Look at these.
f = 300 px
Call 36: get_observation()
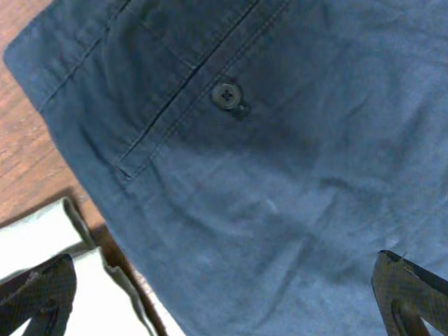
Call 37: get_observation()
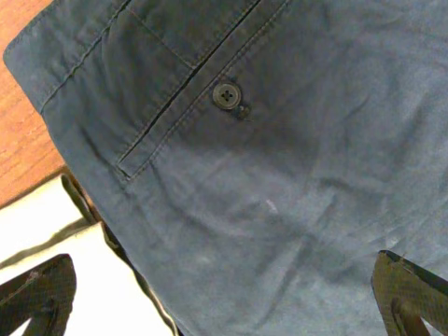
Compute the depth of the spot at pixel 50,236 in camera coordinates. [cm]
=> 19.0 cm
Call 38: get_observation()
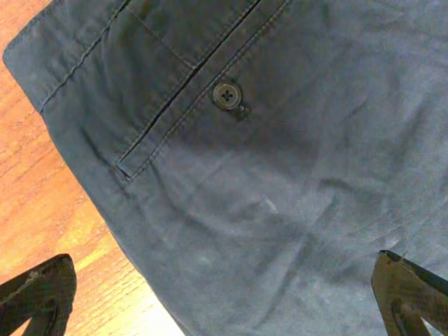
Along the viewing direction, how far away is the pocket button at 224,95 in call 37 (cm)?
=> 16.5 cm
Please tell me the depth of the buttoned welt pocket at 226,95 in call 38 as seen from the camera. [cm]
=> 16.4 cm
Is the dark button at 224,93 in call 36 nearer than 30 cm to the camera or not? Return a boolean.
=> True
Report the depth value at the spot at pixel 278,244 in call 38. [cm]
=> 16.6 cm
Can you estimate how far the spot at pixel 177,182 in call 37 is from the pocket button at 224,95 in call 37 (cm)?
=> 5.5 cm
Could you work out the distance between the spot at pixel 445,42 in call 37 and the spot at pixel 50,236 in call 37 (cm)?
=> 24.9 cm
